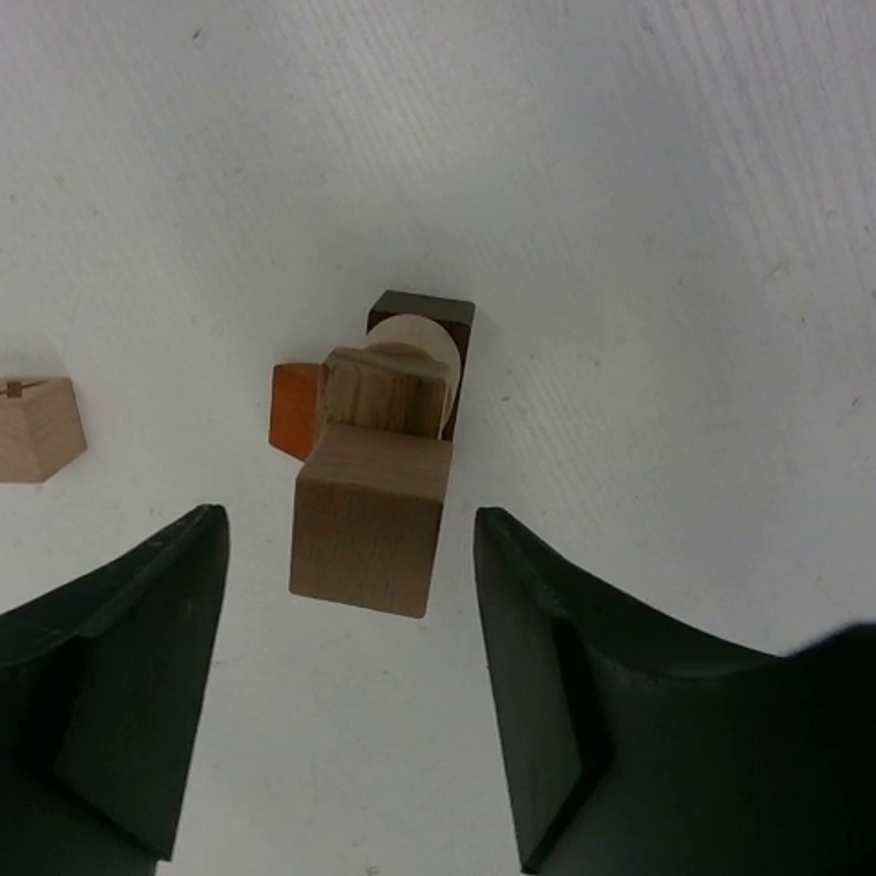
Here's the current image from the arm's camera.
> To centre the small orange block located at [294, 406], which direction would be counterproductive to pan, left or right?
Right.
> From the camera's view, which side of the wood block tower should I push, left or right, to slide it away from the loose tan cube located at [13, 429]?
Left.
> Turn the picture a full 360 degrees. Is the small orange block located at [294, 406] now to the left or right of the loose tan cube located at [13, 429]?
Right.
